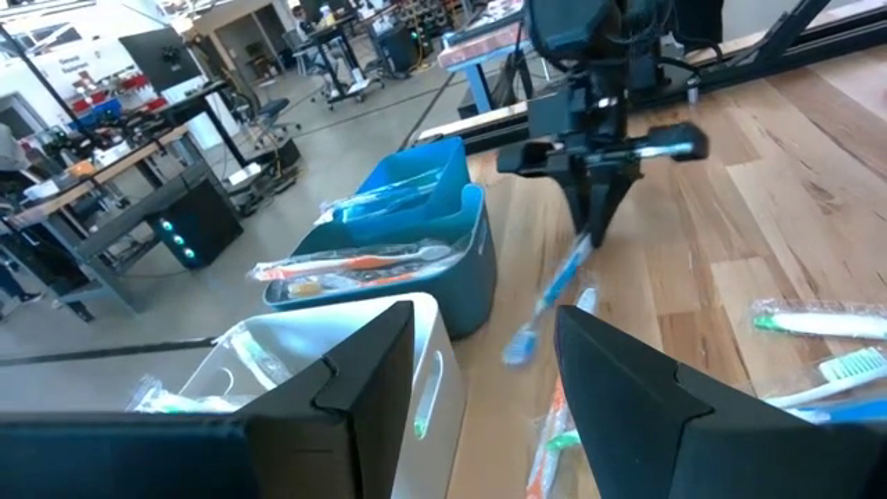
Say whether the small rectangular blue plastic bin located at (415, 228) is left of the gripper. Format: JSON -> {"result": true}
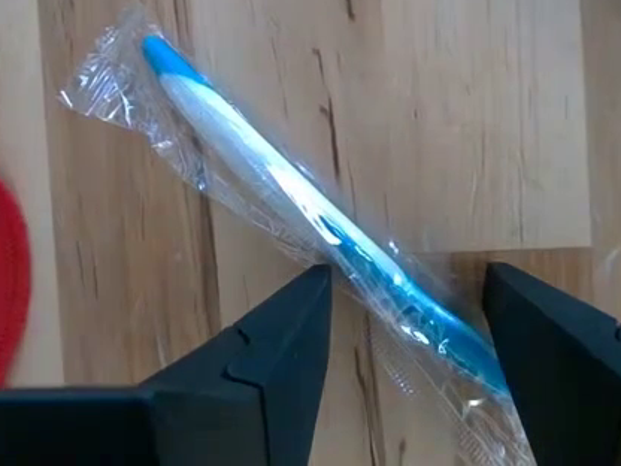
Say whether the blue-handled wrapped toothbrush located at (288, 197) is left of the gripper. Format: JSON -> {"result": true}
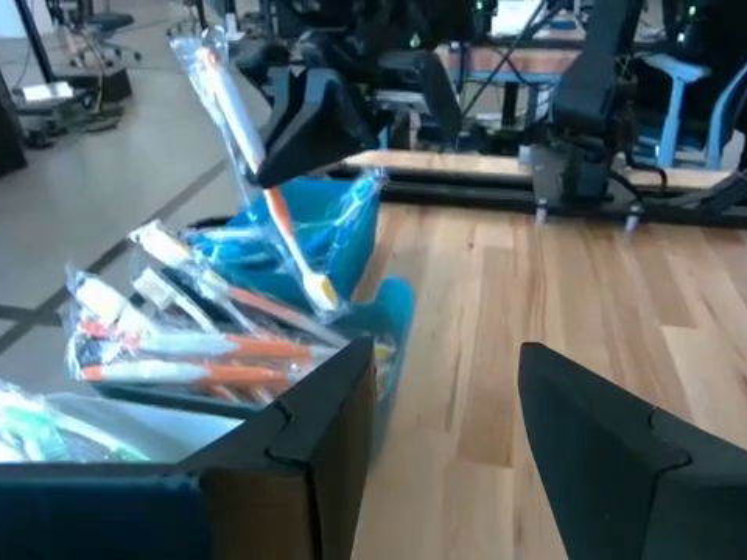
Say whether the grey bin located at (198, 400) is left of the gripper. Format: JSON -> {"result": true}
